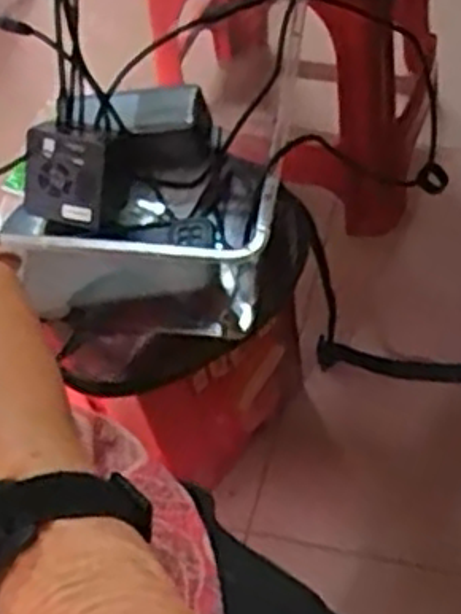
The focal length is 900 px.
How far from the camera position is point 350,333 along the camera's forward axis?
1.204m

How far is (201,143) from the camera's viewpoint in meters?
0.808

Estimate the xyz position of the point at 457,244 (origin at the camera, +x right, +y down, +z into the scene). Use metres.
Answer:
(0.347, -0.096, 1.350)

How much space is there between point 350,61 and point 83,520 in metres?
0.885

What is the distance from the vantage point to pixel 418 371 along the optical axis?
1.085 metres

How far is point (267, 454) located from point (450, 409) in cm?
22.2

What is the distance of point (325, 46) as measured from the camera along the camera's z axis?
4.297ft

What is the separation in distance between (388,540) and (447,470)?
4.04 inches

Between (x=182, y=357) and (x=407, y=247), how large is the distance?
0.731 m

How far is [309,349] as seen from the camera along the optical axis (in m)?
1.098

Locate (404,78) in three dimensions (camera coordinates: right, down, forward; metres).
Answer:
(0.273, -0.358, 1.378)

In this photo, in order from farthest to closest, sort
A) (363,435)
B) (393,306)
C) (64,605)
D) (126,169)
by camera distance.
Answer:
(393,306) → (363,435) → (126,169) → (64,605)

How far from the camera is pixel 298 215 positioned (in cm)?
86.7

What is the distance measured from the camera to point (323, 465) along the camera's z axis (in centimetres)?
105.5

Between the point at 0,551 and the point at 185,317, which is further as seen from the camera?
the point at 185,317

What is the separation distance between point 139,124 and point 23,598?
0.592m

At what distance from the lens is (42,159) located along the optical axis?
0.778m

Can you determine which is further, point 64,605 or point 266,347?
point 266,347

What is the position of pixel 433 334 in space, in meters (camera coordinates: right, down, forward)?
(0.328, 0.045, 1.432)

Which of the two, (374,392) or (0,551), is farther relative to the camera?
(374,392)

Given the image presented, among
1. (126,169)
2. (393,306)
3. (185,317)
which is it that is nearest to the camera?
(185,317)

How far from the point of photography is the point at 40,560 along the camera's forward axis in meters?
0.282

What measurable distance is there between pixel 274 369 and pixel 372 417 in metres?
0.187
